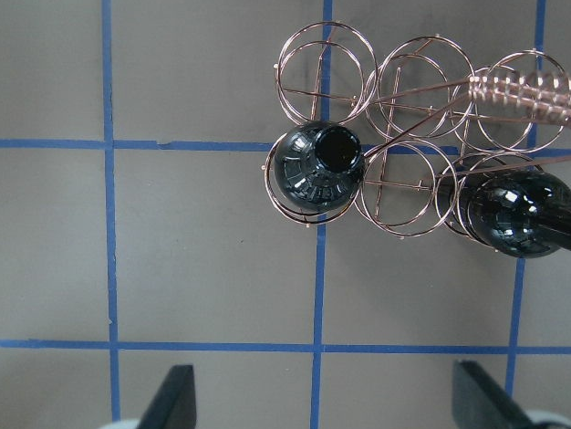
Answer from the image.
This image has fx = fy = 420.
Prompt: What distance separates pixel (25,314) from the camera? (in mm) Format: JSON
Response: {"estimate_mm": 506}

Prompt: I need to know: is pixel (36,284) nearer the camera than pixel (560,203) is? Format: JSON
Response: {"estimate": false}

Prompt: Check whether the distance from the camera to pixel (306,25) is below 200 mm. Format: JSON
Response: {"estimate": false}

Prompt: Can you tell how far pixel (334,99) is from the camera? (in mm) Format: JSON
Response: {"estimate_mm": 474}

